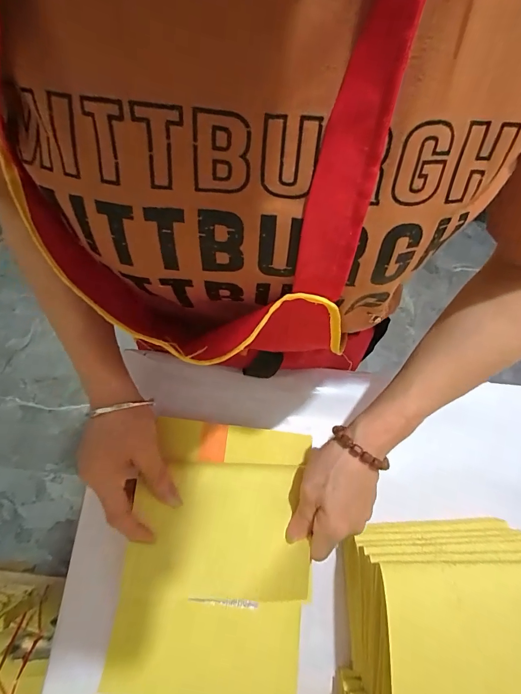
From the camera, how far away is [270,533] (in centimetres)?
32.4

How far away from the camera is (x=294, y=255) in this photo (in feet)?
0.566

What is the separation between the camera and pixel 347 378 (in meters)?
0.423

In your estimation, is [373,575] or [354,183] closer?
[354,183]

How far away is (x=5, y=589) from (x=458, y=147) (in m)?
1.366

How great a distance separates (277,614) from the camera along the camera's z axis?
327 millimetres

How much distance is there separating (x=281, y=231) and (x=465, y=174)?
80 mm

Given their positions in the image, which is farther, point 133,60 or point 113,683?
point 113,683

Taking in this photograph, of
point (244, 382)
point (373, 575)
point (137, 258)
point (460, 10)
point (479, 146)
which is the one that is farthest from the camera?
point (244, 382)

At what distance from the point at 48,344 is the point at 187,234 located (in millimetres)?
1414

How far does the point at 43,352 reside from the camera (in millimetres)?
1346

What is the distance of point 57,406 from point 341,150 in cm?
136.9

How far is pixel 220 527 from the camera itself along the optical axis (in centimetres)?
32.5

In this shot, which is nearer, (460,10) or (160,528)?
(460,10)

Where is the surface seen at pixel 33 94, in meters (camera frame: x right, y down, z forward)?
(-0.088, -0.098, 0.142)

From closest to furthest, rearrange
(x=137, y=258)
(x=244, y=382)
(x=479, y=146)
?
(x=479, y=146) < (x=137, y=258) < (x=244, y=382)

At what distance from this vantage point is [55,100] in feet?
0.466

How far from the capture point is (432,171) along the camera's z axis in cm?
15.0

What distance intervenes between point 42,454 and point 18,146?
1.302 metres

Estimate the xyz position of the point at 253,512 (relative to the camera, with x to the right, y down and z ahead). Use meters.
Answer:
(-0.007, 0.150, 0.332)

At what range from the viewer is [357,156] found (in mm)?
138

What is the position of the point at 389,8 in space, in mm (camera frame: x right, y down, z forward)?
(40, -105, 114)
